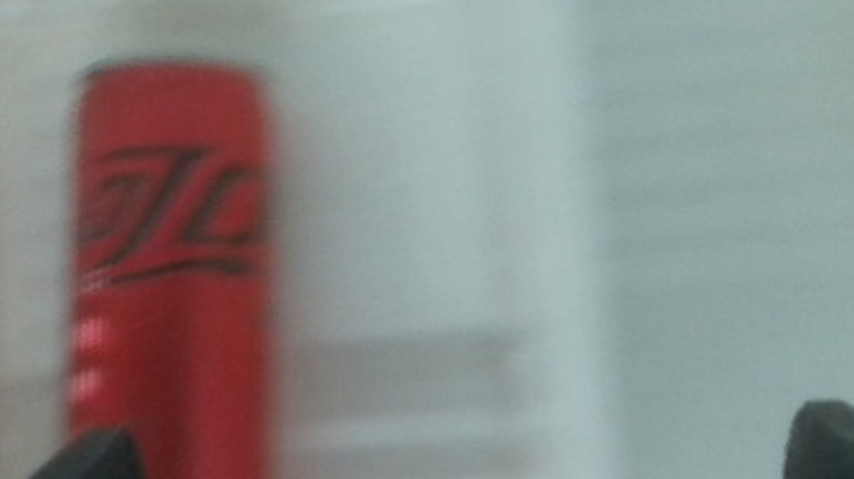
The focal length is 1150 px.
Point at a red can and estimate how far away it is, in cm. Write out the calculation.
Pixel: (165, 345)
Opposite edges: (72, 333), (269, 333)
Apparent size = 269 - 72 = 197 px
Actual size ≈ 4.6 cm
Distance = focal length · actual size / apparent size = 1150 · 4.6 / 197 = 26.9 cm
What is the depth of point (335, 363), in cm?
33.5
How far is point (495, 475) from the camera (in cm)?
33.3
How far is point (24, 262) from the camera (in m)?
0.345
